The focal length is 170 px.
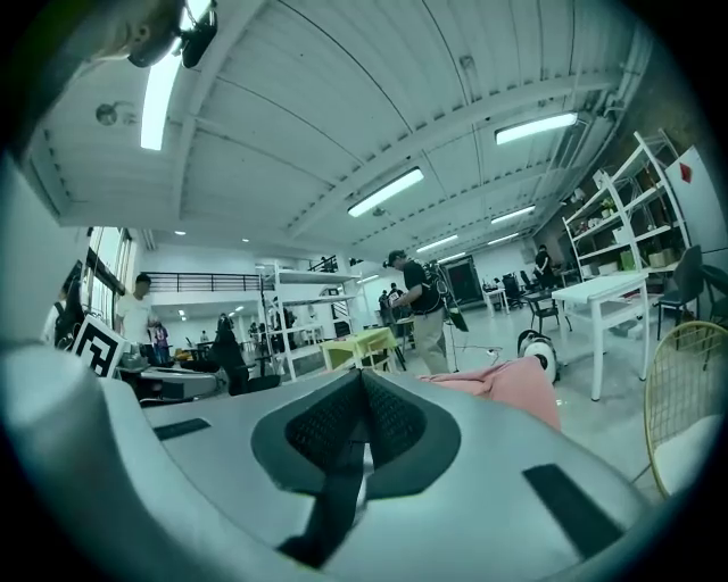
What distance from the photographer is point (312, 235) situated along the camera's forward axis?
3800mm

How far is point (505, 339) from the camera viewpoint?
2461 millimetres

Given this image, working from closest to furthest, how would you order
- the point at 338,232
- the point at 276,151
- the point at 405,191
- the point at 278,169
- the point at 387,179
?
the point at 276,151
the point at 278,169
the point at 387,179
the point at 405,191
the point at 338,232

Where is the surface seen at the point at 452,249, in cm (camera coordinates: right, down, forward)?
(302.1, -132.1, 536.5)

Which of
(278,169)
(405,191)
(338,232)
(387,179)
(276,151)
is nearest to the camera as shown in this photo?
(276,151)

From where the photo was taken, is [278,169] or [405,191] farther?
[405,191]

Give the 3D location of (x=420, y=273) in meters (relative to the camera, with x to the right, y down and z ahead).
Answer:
(0.577, -0.152, 1.676)

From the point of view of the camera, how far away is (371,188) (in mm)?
2574

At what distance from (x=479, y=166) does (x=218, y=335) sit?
4.678 metres

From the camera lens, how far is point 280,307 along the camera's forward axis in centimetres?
215.5

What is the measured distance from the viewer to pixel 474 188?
2.876 meters

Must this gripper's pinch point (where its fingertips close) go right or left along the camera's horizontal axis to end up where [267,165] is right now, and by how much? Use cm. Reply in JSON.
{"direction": "left", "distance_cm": 115.7}

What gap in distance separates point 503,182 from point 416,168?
7.798ft

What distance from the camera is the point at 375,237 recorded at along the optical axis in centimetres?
454.4

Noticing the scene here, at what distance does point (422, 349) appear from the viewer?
1641mm

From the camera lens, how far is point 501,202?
3.499 meters

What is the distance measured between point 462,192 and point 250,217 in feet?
13.543

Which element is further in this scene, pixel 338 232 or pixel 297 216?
pixel 338 232

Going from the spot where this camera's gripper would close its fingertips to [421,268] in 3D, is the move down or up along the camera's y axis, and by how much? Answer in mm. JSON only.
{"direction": "up", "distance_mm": 253}

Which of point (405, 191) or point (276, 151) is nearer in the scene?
point (276, 151)

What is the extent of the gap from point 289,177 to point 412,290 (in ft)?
7.050

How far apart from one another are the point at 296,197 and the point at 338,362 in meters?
2.573

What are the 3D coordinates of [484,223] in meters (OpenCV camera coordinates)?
(3.653, -1.968, 4.377)

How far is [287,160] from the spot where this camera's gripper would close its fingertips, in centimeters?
244.2

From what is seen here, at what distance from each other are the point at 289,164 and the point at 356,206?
3.581ft

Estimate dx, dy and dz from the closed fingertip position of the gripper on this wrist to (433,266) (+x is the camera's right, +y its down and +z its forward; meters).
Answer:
(0.755, -0.284, 1.619)

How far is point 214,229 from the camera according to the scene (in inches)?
90.93
